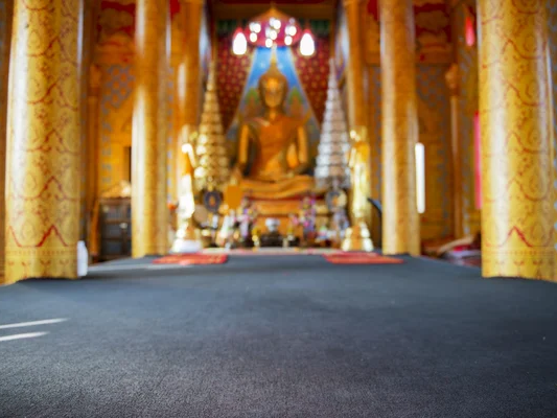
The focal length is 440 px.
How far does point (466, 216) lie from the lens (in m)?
12.1

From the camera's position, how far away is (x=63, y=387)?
1.42 m

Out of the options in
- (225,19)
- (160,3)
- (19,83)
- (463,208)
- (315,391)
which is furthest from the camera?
(225,19)

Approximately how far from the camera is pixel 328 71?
16.6m

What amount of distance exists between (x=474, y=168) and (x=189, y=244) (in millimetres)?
7789

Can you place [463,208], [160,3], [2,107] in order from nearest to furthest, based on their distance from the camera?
[2,107] < [160,3] < [463,208]

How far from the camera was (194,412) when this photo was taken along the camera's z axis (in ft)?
4.05

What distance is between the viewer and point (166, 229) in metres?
8.88

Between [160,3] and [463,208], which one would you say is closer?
[160,3]

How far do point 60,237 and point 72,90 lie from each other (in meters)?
1.48

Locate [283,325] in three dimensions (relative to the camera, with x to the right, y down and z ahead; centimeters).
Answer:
(3, 62, 236)

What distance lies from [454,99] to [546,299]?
34.7ft

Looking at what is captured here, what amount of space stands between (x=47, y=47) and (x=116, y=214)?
8235 mm

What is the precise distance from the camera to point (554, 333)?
214 cm

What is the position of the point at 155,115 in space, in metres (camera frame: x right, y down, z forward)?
(-2.44, -1.85, 8.77)

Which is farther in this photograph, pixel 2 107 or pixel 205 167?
pixel 205 167

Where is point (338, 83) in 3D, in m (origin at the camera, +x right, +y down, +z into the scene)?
(2.07, -4.37, 15.43)

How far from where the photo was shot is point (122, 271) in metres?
5.45

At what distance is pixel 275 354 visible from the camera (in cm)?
182

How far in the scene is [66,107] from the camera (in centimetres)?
438

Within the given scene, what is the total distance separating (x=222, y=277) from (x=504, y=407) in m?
3.67

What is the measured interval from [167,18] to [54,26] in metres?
5.86

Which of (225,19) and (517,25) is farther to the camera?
(225,19)
